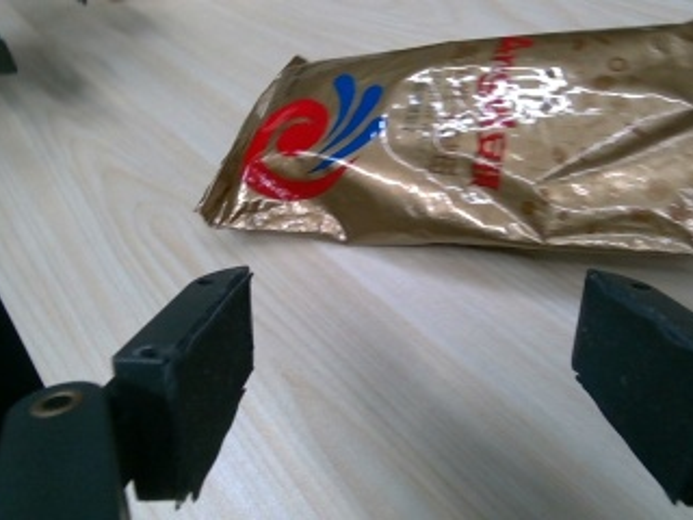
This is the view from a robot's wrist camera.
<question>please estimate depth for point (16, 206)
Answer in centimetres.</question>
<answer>About 24.7 cm from the camera.</answer>
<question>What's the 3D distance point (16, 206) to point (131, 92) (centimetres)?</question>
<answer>My estimate is 8.7 cm.</answer>
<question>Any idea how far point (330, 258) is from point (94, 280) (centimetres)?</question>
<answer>I'd say 10.6 cm.</answer>
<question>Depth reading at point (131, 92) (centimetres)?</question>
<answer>It's about 27.2 cm away.</answer>
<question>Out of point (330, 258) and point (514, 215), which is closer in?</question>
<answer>Point (514, 215) sits closer.</answer>
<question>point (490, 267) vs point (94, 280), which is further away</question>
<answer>Point (94, 280).</answer>
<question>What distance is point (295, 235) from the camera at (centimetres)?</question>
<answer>18.3 cm from the camera.</answer>
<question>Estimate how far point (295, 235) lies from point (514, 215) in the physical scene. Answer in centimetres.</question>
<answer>Roughly 8.3 cm in a straight line.</answer>
